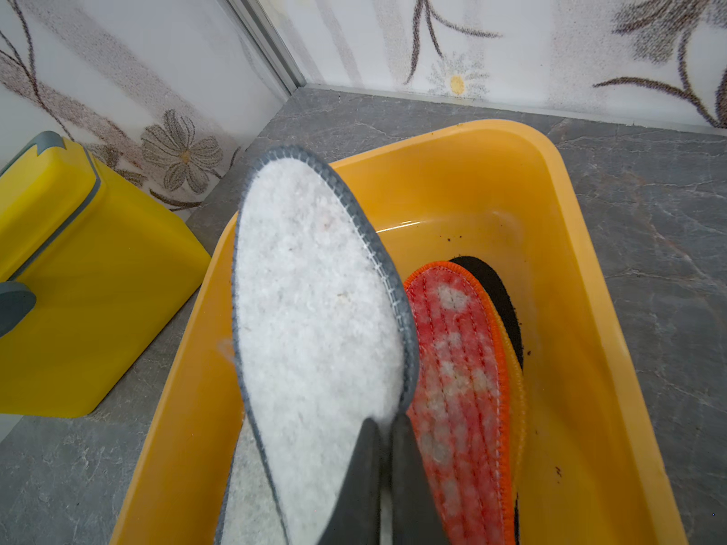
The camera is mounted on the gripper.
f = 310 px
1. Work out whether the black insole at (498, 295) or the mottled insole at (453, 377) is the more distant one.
the black insole
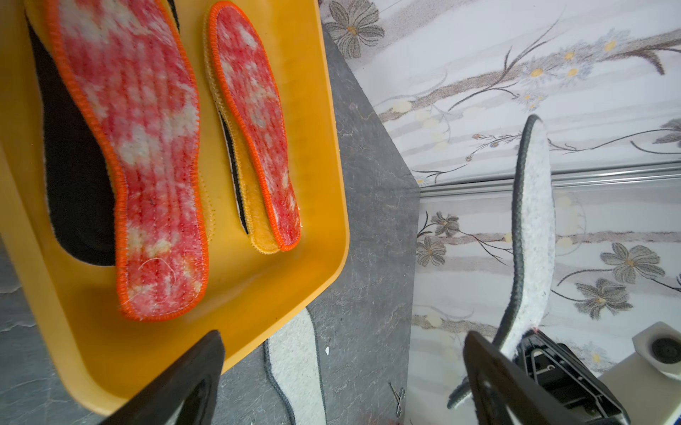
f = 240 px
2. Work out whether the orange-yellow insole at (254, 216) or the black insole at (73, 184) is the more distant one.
the orange-yellow insole
